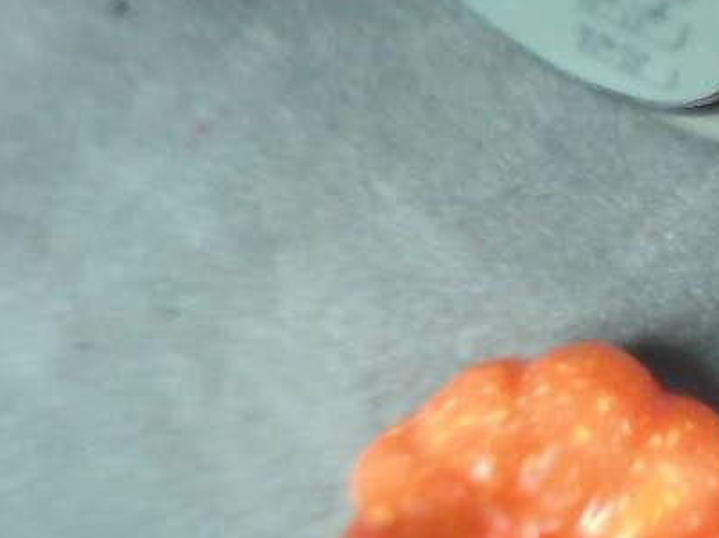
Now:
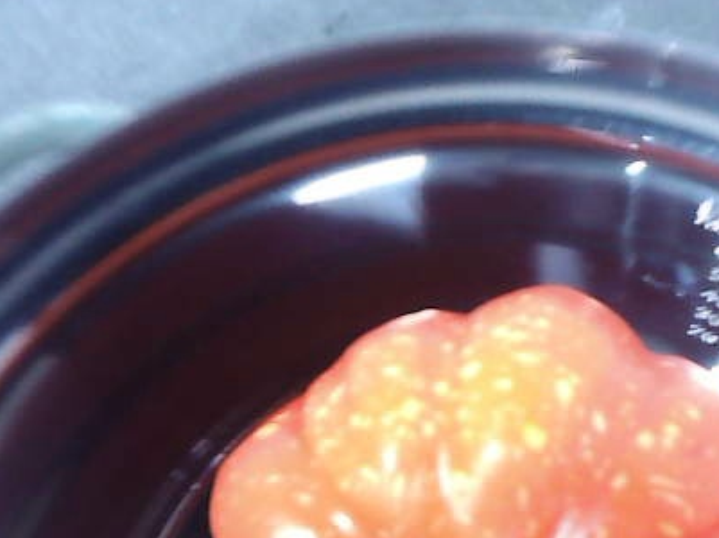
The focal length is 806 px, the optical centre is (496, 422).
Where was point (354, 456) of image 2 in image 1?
moved
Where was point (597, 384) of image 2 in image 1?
moved
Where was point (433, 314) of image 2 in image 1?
moved
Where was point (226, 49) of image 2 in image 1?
out of view
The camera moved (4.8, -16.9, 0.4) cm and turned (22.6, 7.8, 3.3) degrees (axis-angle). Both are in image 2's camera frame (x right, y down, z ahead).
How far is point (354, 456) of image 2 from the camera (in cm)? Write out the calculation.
Match in image 1: it moved, so can't triangulate
Depth by eye ≈ 9.3 cm
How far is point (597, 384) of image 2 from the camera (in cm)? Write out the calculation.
Match in image 1: it moved, so can't triangulate
Depth by eye ≈ 9.6 cm
